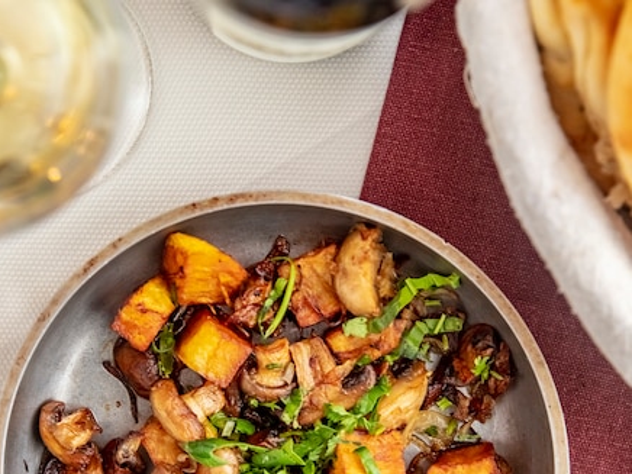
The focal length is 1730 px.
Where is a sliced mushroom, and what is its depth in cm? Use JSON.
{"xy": [364, 271], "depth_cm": 58.3}
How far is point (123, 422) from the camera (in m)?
0.62
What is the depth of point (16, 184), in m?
0.54
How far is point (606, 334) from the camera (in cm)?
50.2
